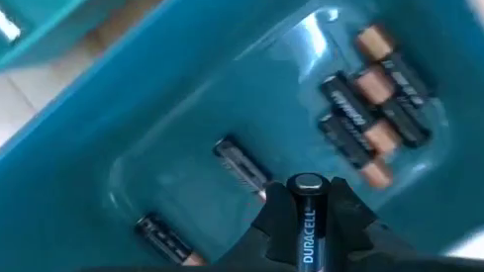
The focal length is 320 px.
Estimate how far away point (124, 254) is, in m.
0.171
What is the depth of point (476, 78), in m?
0.136
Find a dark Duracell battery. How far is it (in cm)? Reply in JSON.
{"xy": [308, 184], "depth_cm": 9.6}
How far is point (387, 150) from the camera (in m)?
0.158
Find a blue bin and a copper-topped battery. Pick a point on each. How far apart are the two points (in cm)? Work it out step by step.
Blue bin: at (215, 72), depth ≈ 15.9 cm
Copper-topped battery: at (375, 87), depth ≈ 15.2 cm
Gap across the image ≈ 7.8 cm
Depth gap = 15.9 - 15.2 = 0.7 cm
Total distance = √(gap across the image² + depth gap²) = √(7.8² + 0.7²) = 7.8 cm
